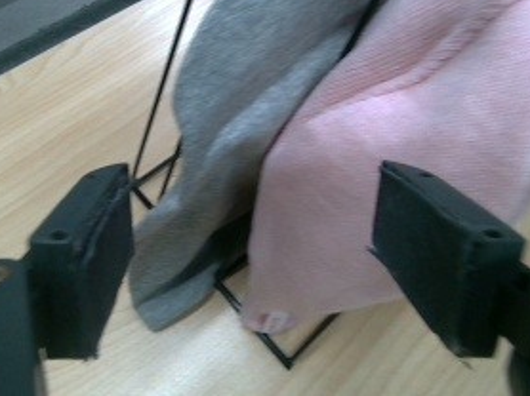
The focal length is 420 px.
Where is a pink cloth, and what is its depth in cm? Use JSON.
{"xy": [439, 99], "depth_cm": 12.0}
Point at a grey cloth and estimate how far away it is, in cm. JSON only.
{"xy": [271, 37], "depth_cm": 14.7}
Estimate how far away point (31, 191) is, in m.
0.30
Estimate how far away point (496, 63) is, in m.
0.11
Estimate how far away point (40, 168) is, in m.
0.31
